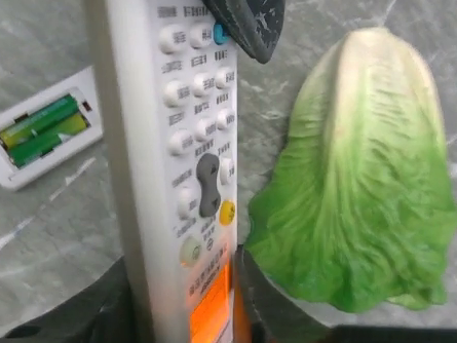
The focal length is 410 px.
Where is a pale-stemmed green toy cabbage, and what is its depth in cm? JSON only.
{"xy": [354, 215], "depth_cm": 22.6}
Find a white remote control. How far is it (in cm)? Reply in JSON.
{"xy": [165, 61], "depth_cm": 8.3}
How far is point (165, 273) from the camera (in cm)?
10.0
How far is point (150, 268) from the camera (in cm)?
9.9
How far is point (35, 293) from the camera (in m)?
0.225
